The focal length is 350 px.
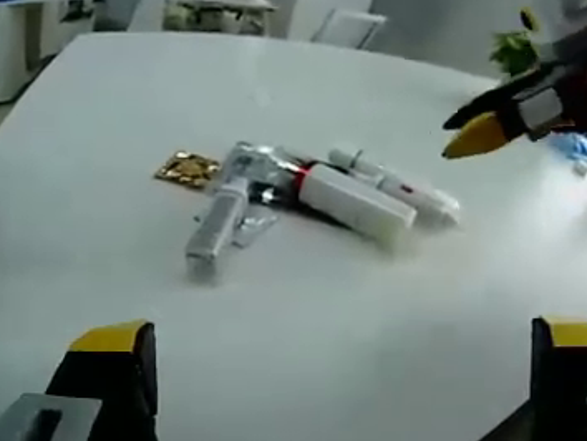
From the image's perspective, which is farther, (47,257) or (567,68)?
(47,257)

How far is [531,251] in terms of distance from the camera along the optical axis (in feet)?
1.244

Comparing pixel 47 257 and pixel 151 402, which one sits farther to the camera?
pixel 47 257

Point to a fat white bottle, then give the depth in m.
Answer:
(355, 201), 0.342 m

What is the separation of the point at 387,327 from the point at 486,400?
4.11 inches

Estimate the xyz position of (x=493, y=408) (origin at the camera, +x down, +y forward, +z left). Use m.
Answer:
(0.153, 0.212, -0.147)

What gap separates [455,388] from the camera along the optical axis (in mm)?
227

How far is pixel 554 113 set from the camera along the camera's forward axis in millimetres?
203

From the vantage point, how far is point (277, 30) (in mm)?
2634

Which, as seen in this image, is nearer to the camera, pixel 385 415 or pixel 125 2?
pixel 385 415

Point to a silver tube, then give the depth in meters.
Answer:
(213, 227), 0.285 meters

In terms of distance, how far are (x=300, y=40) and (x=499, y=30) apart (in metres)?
1.620

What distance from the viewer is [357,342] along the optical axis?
0.256m

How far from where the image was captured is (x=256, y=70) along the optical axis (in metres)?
0.740

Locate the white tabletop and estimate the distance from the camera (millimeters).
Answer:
(315, 315), 271 millimeters

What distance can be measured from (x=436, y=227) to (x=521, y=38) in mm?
904

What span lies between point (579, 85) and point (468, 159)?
0.397 meters

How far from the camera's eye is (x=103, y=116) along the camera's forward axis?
45.1 centimetres

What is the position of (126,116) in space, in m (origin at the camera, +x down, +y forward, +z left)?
(-0.145, 0.466, 0.253)

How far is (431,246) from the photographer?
361 mm
